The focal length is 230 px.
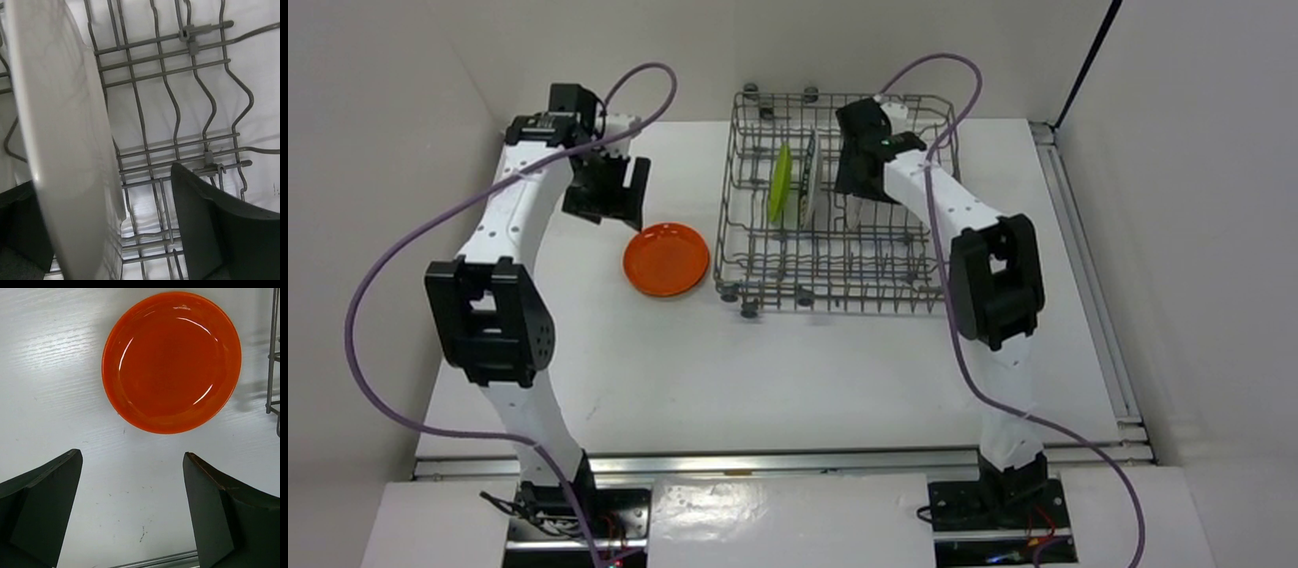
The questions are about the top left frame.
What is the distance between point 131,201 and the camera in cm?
23.8

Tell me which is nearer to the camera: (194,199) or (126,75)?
(194,199)

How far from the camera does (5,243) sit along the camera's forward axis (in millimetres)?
69

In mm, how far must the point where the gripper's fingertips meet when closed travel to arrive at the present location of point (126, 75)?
104

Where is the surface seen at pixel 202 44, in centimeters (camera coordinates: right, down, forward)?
(5.7, -8.8, 21.1)

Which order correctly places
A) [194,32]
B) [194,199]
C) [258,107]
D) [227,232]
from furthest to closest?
[258,107], [194,32], [194,199], [227,232]

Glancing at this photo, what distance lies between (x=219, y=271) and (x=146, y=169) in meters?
0.16

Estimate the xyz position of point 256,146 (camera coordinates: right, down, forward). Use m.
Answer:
(0.115, 0.006, 0.232)

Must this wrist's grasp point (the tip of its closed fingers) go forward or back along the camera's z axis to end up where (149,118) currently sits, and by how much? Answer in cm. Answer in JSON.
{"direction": "forward", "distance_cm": 7.5}

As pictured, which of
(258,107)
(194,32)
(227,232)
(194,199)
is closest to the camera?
(227,232)

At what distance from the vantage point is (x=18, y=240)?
7.7cm

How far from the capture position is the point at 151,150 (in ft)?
0.75

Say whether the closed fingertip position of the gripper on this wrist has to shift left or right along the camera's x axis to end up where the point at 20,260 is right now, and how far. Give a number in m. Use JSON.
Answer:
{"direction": "left", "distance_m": 0.030}

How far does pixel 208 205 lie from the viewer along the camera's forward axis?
0.265ft

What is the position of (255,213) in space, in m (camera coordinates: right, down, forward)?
(0.035, 0.022, 0.071)

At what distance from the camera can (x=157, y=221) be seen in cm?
24.3

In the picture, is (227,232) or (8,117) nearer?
(227,232)

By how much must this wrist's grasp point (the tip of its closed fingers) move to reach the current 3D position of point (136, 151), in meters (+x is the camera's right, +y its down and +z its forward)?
(0.009, -0.007, 0.081)

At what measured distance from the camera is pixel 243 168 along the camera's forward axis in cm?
23.5

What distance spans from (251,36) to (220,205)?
7.57 inches

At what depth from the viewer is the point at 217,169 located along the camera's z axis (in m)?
0.23

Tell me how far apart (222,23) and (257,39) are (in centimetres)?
3.7

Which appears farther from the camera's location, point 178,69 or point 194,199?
point 178,69

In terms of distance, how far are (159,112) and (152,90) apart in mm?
22

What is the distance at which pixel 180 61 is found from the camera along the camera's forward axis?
21.4 centimetres

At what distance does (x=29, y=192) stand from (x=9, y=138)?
6.22 inches
